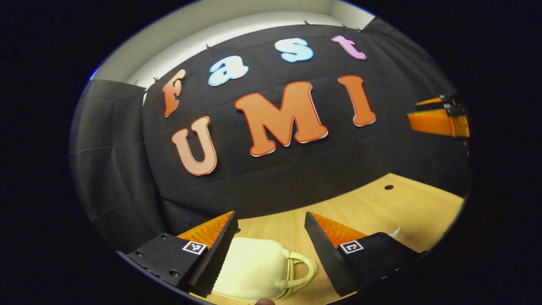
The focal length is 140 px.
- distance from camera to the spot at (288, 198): 654 mm
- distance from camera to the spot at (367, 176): 603 mm
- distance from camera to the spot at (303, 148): 595 mm
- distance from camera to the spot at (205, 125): 606 mm
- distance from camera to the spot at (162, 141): 642 mm
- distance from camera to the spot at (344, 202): 562 mm
